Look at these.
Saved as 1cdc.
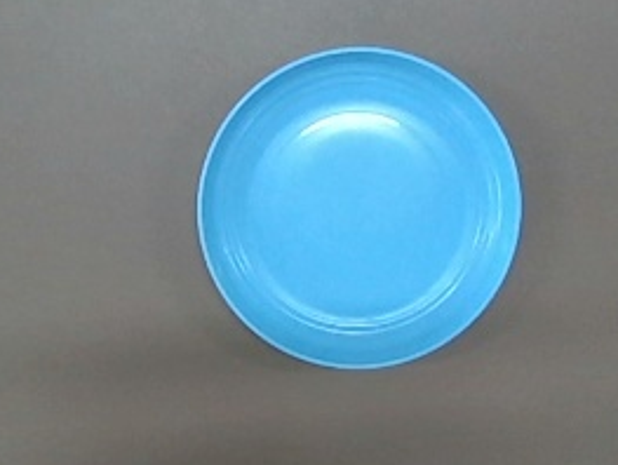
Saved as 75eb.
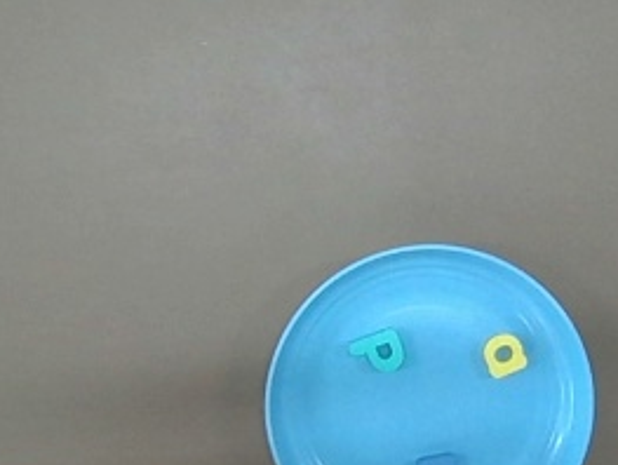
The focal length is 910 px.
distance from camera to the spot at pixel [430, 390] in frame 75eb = 561mm.
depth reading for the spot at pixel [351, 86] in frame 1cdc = 561mm.
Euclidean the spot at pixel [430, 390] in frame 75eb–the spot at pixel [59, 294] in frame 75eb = 240mm.
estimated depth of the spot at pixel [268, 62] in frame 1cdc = 570mm.
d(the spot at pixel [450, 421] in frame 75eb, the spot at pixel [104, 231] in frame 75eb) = 246mm.
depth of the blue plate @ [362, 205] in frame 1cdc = 574mm.
